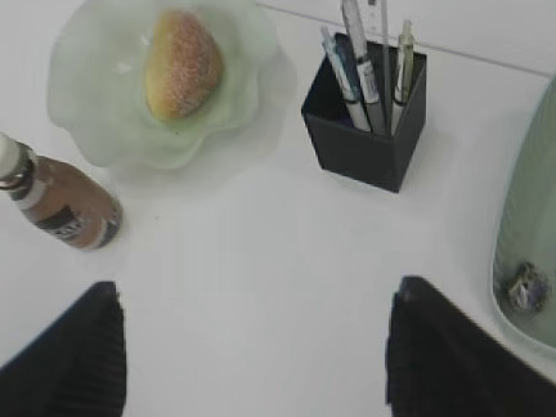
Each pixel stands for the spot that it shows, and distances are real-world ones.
Operator: How far off is pixel 254,372 from pixel 523,27? Roughly is fine.
Robot: 38 centimetres.
Operator: Which of pixel 108,43 or pixel 373,232 is the shorter distance from the camera?
Robot: Pixel 373,232.
Operator: Measure pixel 108,43 to pixel 373,232, straight line. Roughly is fine.
Robot: 33 centimetres.
Operator: What's the z-distance of pixel 254,372 from the camera? Roughly is fine.
Robot: 52 centimetres.
Operator: Depth of pixel 233,116 from the viewer? Roughly is fine.
Robot: 58 centimetres.
